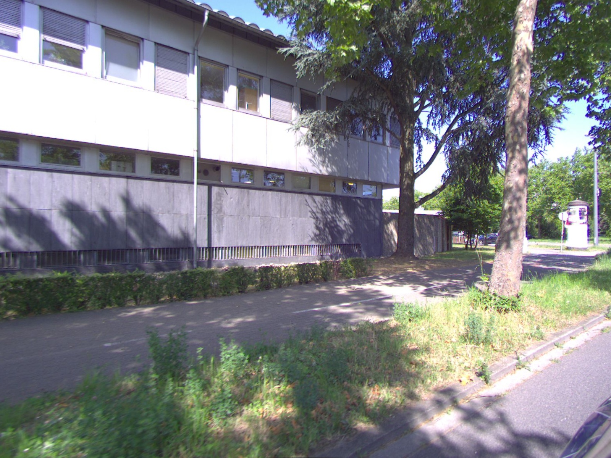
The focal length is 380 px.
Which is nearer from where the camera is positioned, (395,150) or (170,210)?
(170,210)

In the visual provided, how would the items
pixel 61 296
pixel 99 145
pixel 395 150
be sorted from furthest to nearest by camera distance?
1. pixel 395 150
2. pixel 99 145
3. pixel 61 296

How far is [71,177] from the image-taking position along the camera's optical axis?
11020mm

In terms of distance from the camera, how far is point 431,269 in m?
13.7

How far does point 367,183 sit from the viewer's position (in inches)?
802

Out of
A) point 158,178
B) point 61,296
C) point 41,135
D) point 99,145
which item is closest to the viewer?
point 61,296

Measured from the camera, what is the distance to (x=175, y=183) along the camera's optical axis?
1299cm

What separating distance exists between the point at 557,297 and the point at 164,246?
36.3ft

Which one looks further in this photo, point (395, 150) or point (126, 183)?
point (395, 150)

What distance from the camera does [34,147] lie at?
10.5 metres

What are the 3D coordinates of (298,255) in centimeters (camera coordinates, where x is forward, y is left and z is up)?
(1644, 30, -109)

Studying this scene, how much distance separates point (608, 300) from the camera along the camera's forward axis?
288 inches

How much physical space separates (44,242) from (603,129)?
19722 mm

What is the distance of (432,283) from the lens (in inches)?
414

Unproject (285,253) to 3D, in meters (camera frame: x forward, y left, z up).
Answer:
(16.01, 0.84, -1.01)

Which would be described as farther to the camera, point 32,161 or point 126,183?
point 32,161

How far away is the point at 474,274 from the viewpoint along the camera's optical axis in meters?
12.5

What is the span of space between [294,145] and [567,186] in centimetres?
7602

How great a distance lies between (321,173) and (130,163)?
7.68 m

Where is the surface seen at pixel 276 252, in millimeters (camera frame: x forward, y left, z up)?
(15764, 1190, -941)

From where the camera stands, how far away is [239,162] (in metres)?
14.0

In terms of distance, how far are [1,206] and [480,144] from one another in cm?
1749

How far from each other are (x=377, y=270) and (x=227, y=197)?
19.9ft
